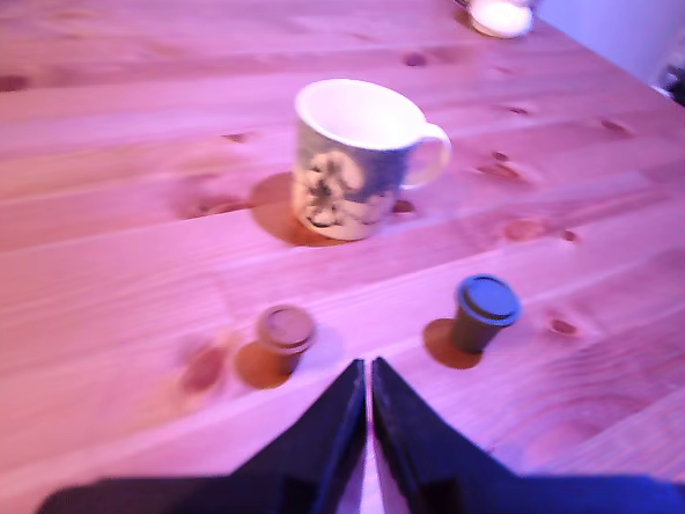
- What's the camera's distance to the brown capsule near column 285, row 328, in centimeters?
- Approximately 26.4 cm.
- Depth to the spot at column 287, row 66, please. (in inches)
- 21.3 in.
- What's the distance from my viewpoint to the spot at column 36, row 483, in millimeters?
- 223 mm or so.
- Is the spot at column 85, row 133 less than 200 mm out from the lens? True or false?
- false
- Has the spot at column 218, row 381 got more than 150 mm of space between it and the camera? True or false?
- true
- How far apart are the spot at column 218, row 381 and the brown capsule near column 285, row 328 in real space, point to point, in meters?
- It's about 0.046 m.
